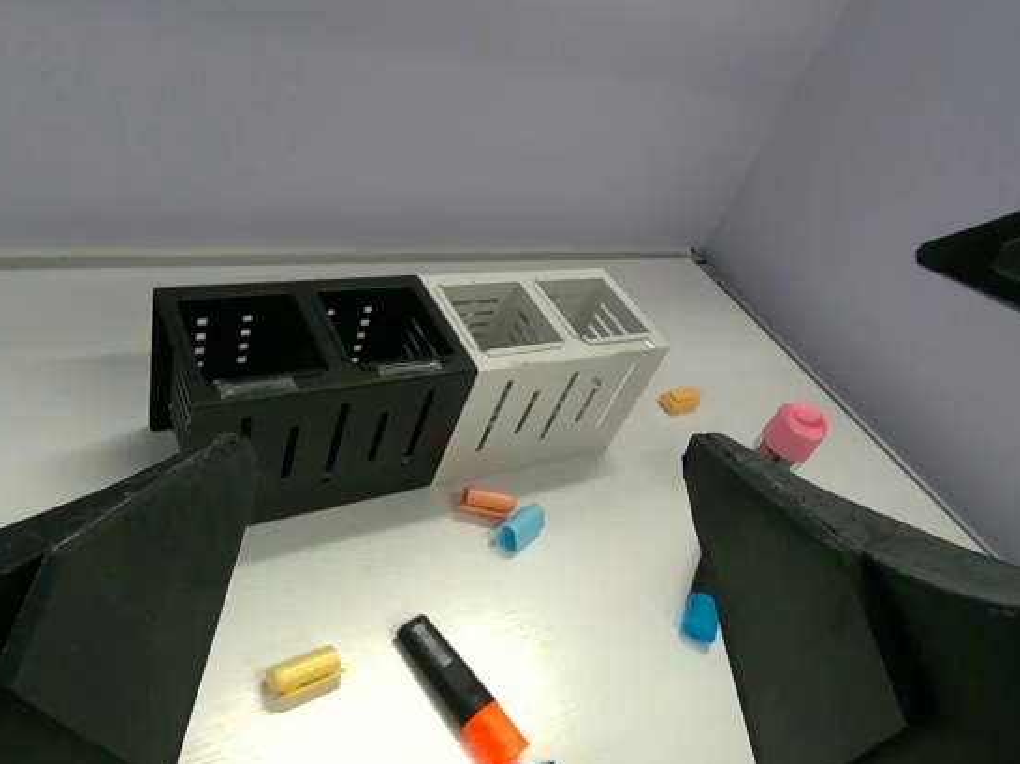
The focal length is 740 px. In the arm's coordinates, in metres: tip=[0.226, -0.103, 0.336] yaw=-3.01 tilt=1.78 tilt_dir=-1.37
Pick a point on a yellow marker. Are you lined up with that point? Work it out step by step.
Yellow marker: pixel (296, 675)
Where the gripper would land if lowered vertically: below the image
Error right in the image ≈ -0.015 m
Error up in the image ≈ 0.109 m
Image right, in the arm's axes = (cos(yaw), sin(yaw)) = (cos(-3.01), sin(-3.01)) = (-0.991, -0.131)
Image up, in the arm's axes = (-sin(yaw), cos(yaw)) = (0.131, -0.991)
Move = error right × image right + error up × image up = -0.015 × (-0.991, -0.131) + 0.109 × (0.131, -0.991) = (0.029, -0.106) m
Target = tip + move = (0.226, -0.103) + (0.029, -0.106) = (0.255, -0.209) m
Length of the move = √(0.029² + (-0.106)²) = 0.110 m
Lined up (within 0.02 m)? 0.110 ≥ 0.02, so no
